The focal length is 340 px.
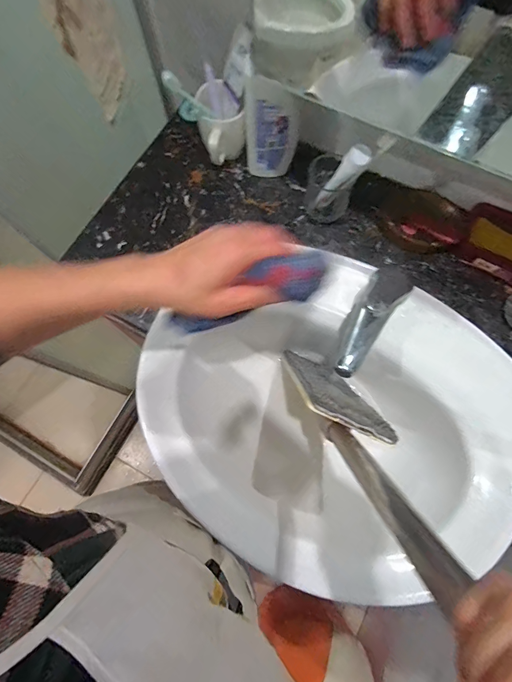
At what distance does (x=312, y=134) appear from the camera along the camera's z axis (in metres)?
0.548

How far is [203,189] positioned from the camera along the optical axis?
61.9cm

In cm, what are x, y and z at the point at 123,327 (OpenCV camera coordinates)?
(-21.6, -2.2, 56.1)

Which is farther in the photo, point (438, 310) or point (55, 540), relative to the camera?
point (438, 310)

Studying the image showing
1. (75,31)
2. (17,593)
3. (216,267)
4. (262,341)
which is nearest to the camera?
(17,593)

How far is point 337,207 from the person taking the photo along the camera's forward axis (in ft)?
1.846

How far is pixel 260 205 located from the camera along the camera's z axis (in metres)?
0.614

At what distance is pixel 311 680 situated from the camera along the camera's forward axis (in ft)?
2.737

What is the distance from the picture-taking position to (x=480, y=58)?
1.723 ft

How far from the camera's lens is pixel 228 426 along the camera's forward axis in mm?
561

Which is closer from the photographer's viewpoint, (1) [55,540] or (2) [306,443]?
(1) [55,540]

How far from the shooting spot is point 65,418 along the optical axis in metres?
1.470

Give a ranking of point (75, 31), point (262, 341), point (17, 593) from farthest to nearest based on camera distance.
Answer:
point (262, 341)
point (75, 31)
point (17, 593)

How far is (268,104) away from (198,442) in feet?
1.640

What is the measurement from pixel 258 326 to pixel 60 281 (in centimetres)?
40.8

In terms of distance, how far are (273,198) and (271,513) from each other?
0.515 meters

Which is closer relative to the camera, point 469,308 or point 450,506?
point 450,506

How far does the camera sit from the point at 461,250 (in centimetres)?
56.0

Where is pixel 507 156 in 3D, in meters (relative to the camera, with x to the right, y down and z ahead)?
(0.452, -0.332, 0.620)

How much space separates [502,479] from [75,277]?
546mm

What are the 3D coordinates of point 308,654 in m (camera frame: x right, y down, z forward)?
(0.131, 0.784, 0.862)

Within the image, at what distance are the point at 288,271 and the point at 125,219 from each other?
0.441 metres

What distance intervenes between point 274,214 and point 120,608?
567 mm
